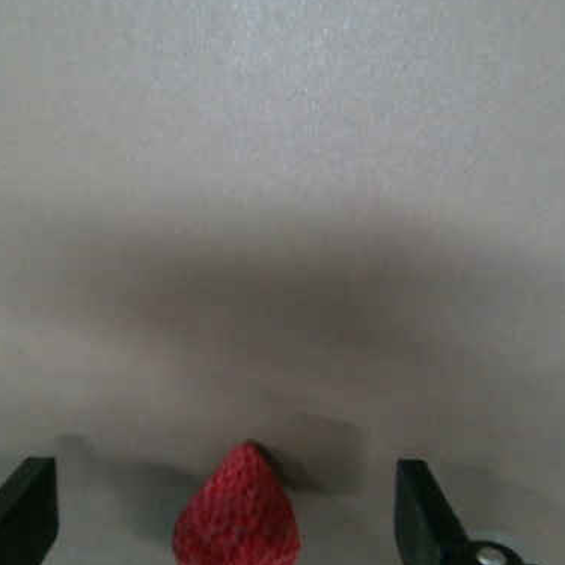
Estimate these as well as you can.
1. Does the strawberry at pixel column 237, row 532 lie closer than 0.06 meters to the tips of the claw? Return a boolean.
True
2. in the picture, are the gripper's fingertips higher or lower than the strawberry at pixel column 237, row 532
Higher
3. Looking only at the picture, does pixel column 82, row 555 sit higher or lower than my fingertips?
Lower
